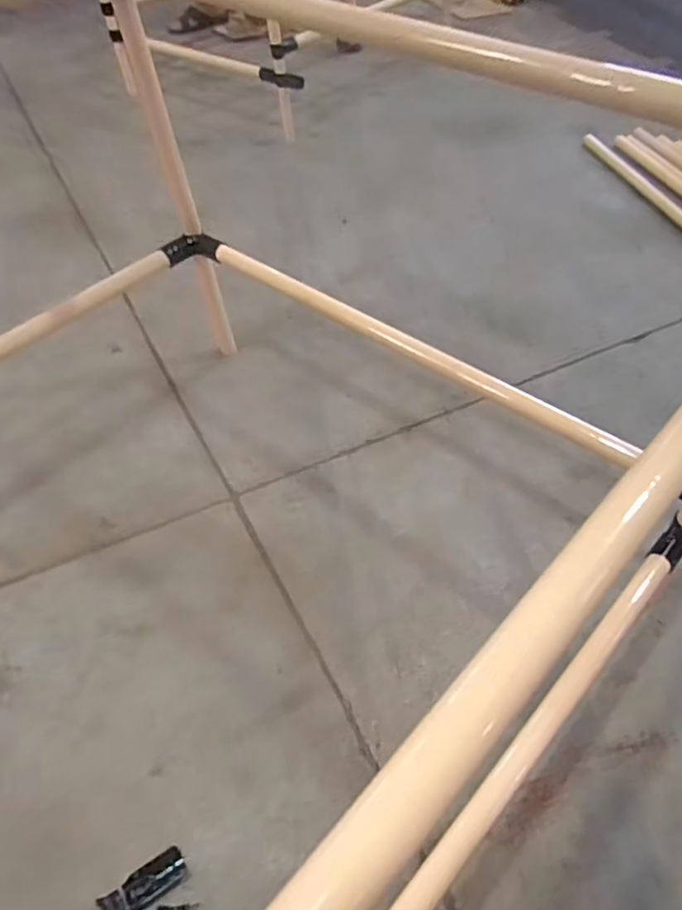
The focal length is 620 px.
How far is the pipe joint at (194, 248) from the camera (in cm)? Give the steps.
Edges: (160, 249), (221, 242)
True size: about 9.7 cm
Size in pixels = sqrt((221 - 160)^2 + (249 - 242)^2) = 61 px
Depth = focal length * true size / size in pixels = 620 * 9.7 / 61 = 98.6 cm
